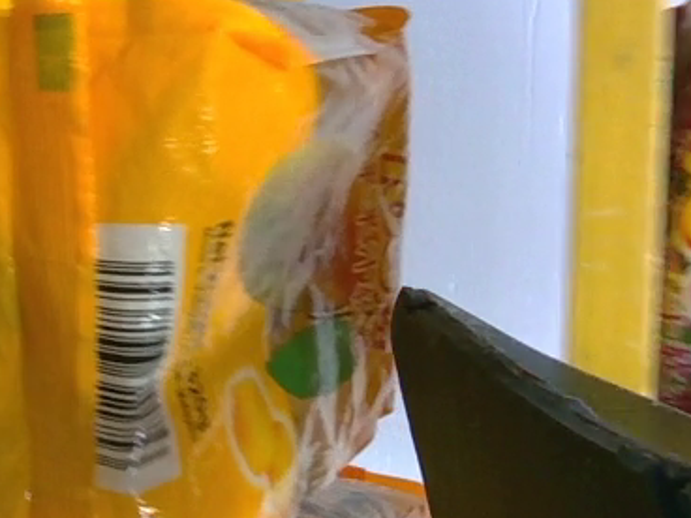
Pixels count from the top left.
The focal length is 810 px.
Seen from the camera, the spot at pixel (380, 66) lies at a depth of 18 cm.
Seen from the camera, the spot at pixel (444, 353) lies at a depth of 13 cm.
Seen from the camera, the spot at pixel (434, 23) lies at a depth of 64 cm.
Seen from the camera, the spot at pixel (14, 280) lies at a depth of 13 cm.
